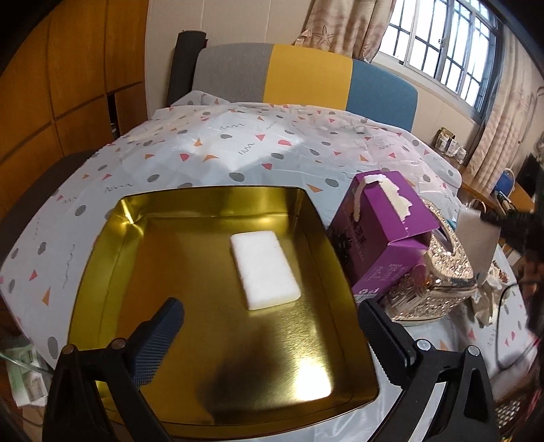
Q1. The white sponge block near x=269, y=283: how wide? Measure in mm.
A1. 54 millimetres

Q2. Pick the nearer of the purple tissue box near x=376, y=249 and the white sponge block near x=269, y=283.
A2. The purple tissue box

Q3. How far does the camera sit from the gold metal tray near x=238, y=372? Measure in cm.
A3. 17.0 centimetres

